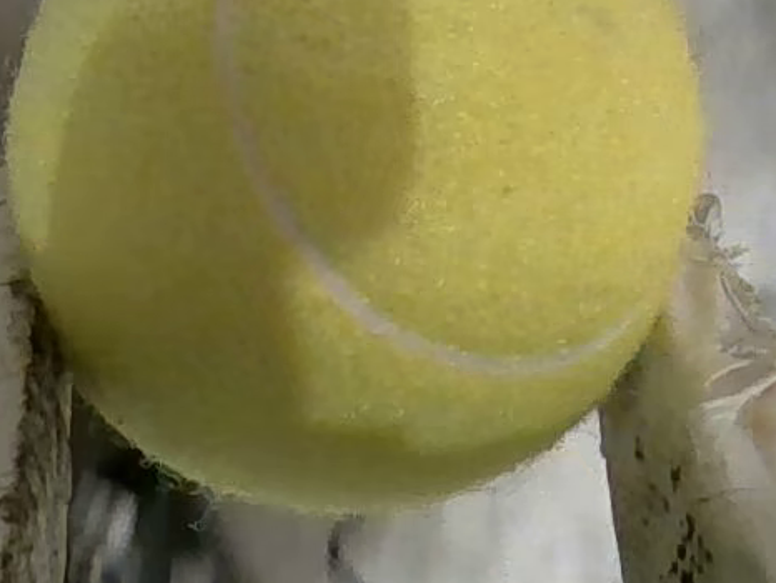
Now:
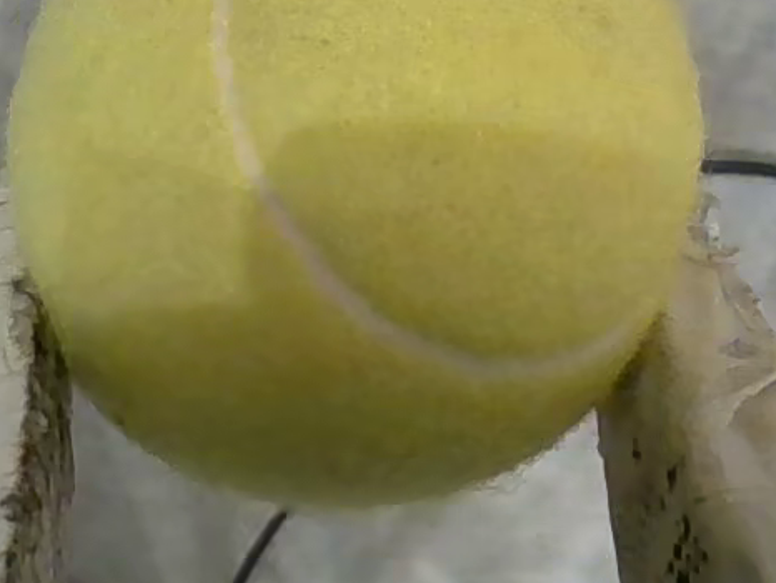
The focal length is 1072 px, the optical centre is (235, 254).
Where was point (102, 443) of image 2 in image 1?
hidden
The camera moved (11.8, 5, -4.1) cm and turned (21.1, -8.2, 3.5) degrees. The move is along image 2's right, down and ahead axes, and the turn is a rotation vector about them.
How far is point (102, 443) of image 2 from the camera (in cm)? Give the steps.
In image 1: hidden, so can't triangulate
Depth by eye ≈ 49.3 cm
